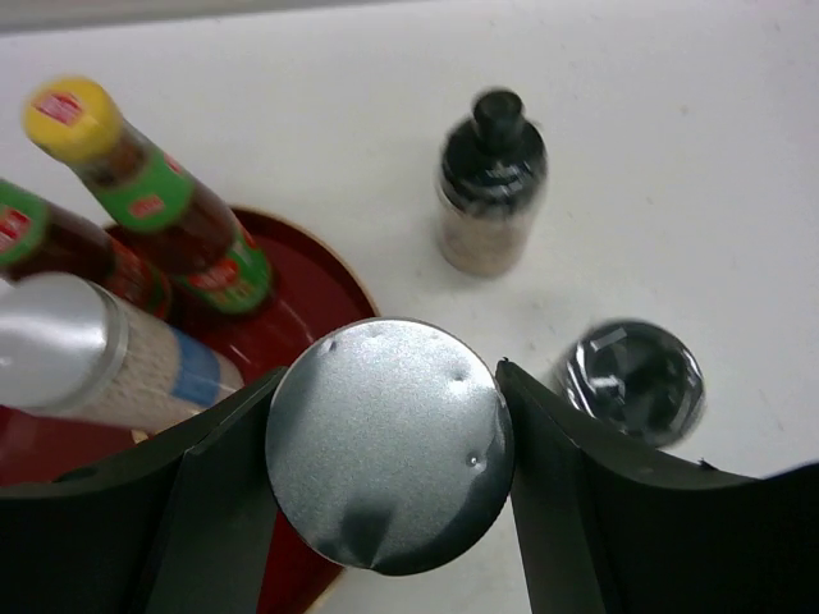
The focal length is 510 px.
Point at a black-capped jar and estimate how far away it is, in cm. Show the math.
Pixel: (493, 165)
Endpoints: (441, 174), (543, 191)
Apparent size = √((543 − 441)² + (191 − 174)²) = 103 px
True size ≈ 5.7 cm
Depth = focal length × true size / apparent size = 510 × 5.7 / 103 = 28.2 cm
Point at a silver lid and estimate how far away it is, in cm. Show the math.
Pixel: (390, 453)
Endpoints: (389, 320), (389, 574)
Apparent size = 574 − 320 = 254 px
True size ≈ 5.5 cm
Depth = focal length × true size / apparent size = 510 × 5.5 / 254 = 11.0 cm
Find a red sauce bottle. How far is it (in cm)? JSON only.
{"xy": [44, 239], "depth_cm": 24.5}
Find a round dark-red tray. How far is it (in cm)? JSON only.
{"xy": [320, 297], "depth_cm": 36.2}
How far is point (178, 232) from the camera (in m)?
0.250
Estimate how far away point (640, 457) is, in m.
0.079
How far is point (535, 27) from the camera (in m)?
0.435
